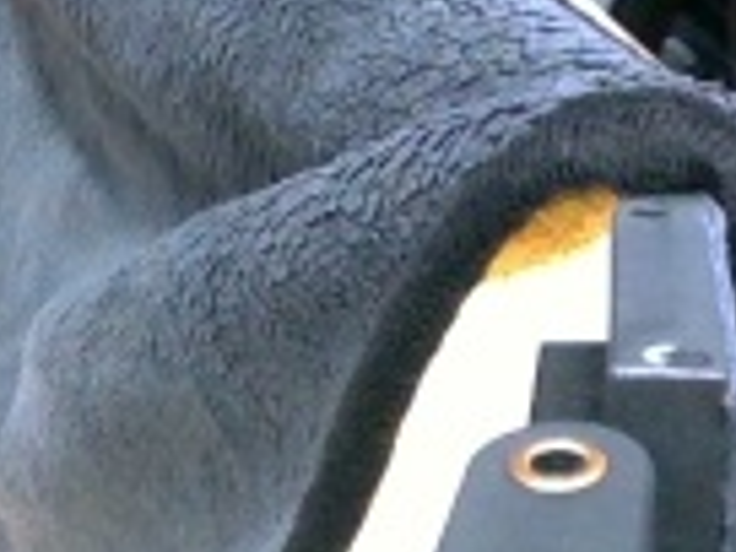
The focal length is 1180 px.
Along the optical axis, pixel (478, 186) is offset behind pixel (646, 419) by 3.0 centimetres.
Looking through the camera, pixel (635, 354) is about 8.1 centimetres away.
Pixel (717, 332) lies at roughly 8.2 centimetres from the camera.
